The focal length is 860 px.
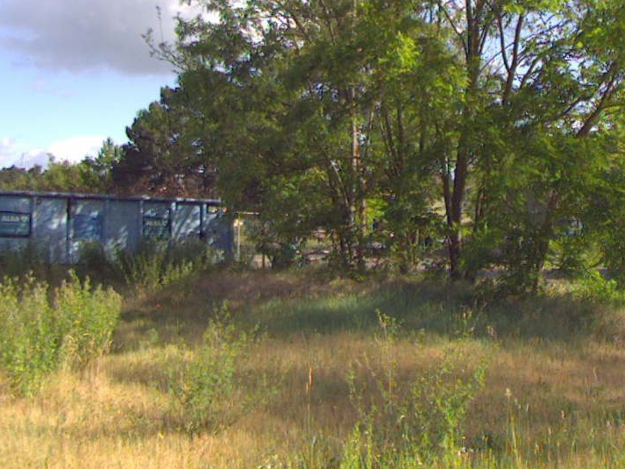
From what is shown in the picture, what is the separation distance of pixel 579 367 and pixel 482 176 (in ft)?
12.3

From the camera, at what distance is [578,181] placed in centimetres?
1086

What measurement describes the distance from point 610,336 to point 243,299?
4.95 metres

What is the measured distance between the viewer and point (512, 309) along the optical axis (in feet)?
38.0

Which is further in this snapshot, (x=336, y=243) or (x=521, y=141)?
(x=336, y=243)

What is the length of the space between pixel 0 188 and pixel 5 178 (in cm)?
183

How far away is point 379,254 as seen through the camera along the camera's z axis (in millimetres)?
14796

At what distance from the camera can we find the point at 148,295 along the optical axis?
13.0 m

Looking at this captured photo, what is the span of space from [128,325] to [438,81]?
4969 millimetres

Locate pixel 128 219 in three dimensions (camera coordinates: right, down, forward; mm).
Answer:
(-3907, -315, 18442)

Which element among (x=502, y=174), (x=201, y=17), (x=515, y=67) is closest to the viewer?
(x=502, y=174)

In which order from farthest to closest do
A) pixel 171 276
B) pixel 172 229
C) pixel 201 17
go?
pixel 172 229, pixel 201 17, pixel 171 276

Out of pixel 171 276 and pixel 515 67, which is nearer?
pixel 171 276

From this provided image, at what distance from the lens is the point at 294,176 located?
1650 cm

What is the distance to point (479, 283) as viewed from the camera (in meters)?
12.3

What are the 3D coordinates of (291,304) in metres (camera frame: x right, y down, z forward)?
(-0.28, 0.91, 11.72)

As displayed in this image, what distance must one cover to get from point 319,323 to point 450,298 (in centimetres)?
245

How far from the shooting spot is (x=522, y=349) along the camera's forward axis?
9.29 metres

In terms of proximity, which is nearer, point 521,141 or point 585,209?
point 585,209

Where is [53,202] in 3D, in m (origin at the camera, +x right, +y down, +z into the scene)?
(-5.23, -0.63, 17.57)

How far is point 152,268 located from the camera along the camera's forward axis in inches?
624

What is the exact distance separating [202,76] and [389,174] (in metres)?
3.67

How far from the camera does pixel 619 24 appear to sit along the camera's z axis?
1038 cm
